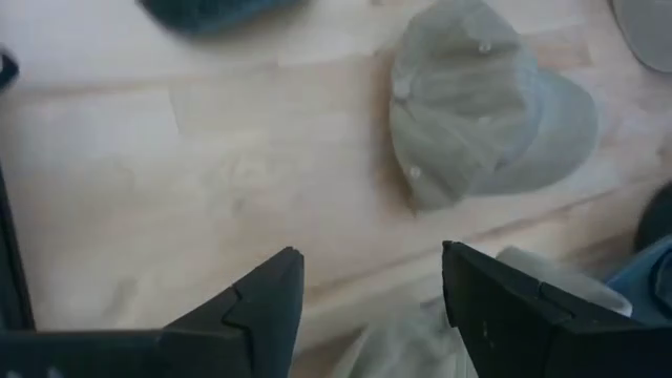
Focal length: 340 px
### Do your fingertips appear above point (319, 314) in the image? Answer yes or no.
Yes.

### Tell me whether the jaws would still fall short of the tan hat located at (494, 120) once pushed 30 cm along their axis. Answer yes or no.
no

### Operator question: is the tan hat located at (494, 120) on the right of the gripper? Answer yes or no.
yes

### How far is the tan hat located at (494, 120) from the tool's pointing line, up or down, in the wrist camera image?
It's 2.0 cm up.

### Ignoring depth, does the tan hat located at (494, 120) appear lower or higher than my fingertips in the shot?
The tan hat located at (494, 120) is higher in the shot.

